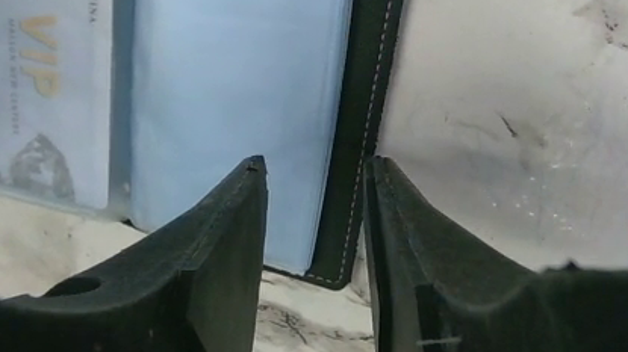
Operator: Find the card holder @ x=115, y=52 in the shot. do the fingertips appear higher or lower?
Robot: The fingertips are lower in the shot.
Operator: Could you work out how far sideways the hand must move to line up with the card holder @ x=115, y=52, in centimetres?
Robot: Maybe 6.0cm left.
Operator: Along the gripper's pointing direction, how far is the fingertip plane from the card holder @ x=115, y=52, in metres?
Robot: 0.041m ahead.
